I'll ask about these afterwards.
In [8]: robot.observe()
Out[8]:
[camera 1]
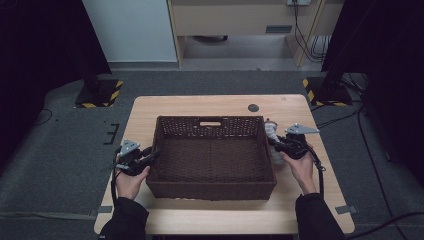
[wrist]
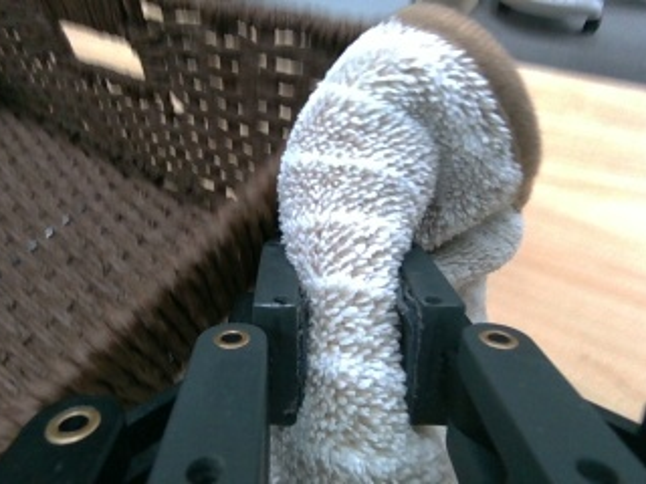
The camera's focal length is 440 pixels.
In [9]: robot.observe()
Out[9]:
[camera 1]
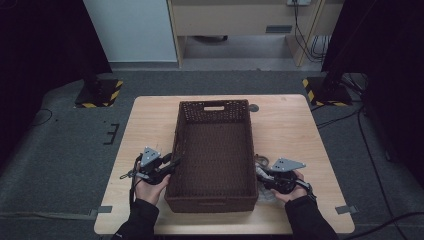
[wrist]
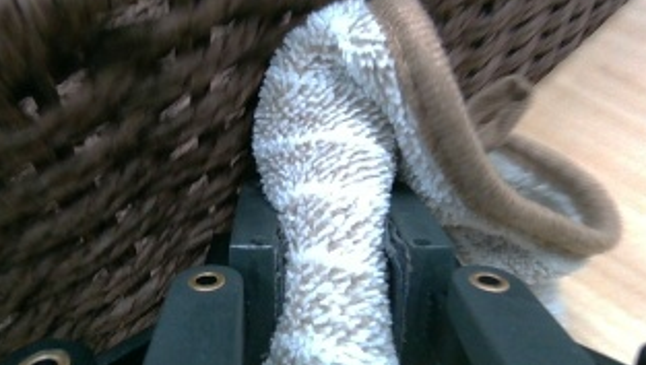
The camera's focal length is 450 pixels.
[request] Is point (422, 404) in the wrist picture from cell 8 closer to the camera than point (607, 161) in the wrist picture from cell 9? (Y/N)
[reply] Y.
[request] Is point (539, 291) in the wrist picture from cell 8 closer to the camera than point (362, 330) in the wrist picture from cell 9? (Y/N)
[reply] N.
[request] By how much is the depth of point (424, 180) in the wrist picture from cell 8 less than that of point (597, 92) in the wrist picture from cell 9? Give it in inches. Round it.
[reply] 5 inches.
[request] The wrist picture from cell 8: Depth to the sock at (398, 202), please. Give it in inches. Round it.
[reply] About 3 inches.
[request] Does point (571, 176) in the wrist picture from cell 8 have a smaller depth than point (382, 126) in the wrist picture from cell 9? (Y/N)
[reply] N.
